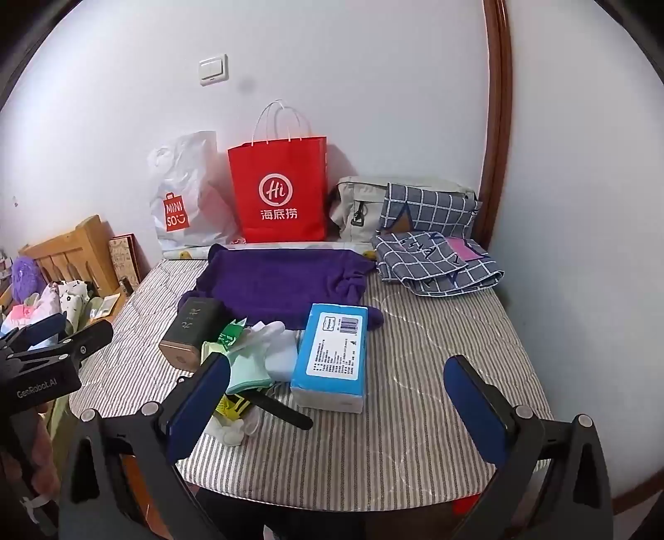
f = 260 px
farther item, the purple cloth at [282, 283] vs the pale green cloth at [247, 370] = The purple cloth.
the blue tissue pack width (real) = 91 mm.
depth order the beige bag at [361, 208] vs the grey checked cloth at [435, 265] - farther = The beige bag.
the red paper bag at [282, 191] camera range = 587 mm.
